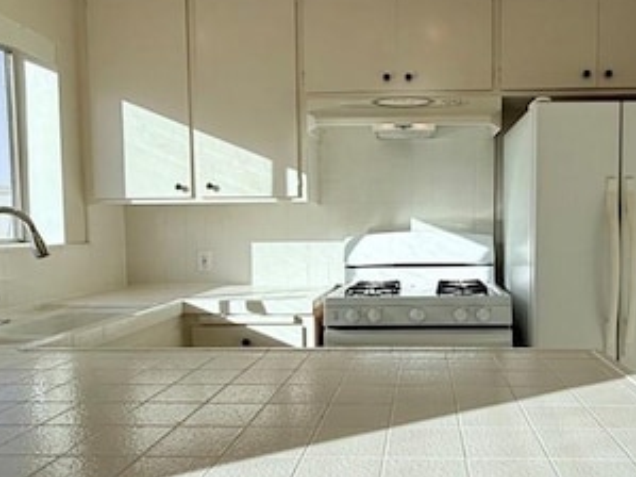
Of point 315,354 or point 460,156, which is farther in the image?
point 460,156

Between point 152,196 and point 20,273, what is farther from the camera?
point 152,196

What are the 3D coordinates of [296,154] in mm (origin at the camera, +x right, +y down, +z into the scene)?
(-76, -371, 2838)

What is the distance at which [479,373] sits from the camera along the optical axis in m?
1.10

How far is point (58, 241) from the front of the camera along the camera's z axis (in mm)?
2778

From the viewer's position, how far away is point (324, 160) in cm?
309

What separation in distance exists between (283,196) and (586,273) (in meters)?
1.36

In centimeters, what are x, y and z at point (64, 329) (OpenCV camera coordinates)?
(-73, 27, 196)

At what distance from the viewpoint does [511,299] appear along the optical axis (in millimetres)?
2419

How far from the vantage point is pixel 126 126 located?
2.97 meters

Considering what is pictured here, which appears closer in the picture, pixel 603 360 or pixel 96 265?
pixel 603 360

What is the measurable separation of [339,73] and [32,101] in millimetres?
1263

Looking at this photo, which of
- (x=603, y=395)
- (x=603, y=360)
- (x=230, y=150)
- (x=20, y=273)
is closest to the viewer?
(x=603, y=395)

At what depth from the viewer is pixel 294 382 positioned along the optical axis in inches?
42.8

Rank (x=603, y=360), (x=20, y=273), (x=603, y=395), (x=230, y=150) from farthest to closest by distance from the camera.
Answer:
(x=230, y=150)
(x=20, y=273)
(x=603, y=360)
(x=603, y=395)

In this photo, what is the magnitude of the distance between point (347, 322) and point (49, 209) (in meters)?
1.36

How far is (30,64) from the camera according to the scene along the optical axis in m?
2.75

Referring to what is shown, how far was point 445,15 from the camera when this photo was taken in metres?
2.72

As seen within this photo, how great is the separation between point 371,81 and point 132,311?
138cm

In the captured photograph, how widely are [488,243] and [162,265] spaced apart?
1629mm

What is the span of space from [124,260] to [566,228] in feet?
7.08

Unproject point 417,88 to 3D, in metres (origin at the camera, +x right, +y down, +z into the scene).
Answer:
(0.46, -0.66, 2.74)

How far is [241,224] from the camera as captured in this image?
10.5 feet
